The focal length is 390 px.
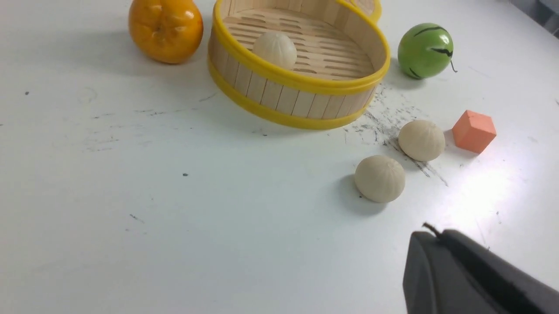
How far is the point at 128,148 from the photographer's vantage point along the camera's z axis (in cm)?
37.8

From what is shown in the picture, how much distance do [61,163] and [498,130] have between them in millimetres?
546

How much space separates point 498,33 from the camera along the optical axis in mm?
794

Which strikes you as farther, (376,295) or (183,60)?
(183,60)

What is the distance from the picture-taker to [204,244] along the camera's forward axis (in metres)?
0.331

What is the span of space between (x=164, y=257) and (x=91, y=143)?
0.139 m

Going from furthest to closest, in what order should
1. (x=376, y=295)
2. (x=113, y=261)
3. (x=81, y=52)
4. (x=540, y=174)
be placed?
1. (x=540, y=174)
2. (x=81, y=52)
3. (x=376, y=295)
4. (x=113, y=261)

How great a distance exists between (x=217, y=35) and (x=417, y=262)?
1.289 feet

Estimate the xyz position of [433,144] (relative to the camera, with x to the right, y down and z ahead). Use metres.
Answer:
(0.172, -0.020, 0.447)

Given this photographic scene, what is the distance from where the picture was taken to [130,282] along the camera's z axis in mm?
296

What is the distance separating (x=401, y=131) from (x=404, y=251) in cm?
15.6

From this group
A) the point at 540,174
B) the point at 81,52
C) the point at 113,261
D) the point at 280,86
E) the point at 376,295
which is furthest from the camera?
the point at 540,174

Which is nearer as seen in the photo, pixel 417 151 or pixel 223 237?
pixel 223 237

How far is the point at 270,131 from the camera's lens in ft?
1.450

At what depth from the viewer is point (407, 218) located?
0.407 meters

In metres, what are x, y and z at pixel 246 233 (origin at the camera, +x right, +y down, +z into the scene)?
(-0.031, 0.063, 0.347)

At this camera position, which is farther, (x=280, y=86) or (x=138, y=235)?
(x=280, y=86)

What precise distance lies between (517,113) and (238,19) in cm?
44.1

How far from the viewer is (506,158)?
1.710 feet

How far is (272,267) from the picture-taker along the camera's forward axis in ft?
1.086

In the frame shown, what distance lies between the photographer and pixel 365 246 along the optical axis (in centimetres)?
37.0

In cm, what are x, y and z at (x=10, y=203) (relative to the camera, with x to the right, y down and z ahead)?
(-21.6, 3.3, 31.5)

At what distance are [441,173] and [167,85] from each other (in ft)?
1.100
